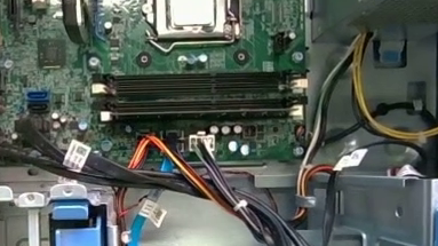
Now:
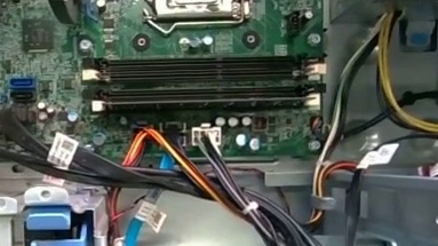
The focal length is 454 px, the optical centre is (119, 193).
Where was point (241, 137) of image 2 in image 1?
[233, 144]
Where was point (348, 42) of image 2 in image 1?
[327, 59]
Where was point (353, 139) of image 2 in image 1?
[334, 145]
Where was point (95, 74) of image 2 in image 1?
[103, 88]
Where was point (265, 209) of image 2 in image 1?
[254, 207]
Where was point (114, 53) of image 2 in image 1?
[120, 69]
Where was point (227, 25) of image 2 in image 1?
[220, 45]
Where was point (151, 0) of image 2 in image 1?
[152, 22]
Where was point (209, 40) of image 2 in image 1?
[204, 58]
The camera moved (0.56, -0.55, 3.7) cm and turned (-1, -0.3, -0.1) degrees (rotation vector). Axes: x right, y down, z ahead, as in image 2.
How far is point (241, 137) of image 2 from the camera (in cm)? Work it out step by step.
In image 1: (233, 144)
Lens distortion: small
Without the rotation = (233, 144) rotated by (1, 0.3, 0.1) degrees = (236, 136)
Disparity in x = 236 - 241 = -5 px, too small to triangulate
Depth by eye ≈ 30.6 cm
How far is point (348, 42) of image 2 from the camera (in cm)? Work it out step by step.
In image 1: (327, 59)
Lens distortion: small
Without the rotation = (327, 59) rotated by (1, 0.3, 0.1) degrees = (331, 50)
Disparity in x = 331 - 348 = -17 px
Pixels from centre = 331 - 119 = 212 px
Depth = (focal length × move right - pixels from centre × move ahead) / disparity = (454 × 0.56 - 212 × 3.7) / (-17) = (254.24 - 784.4) / (-17) = -530.16 / (-17) = 31.2 cm
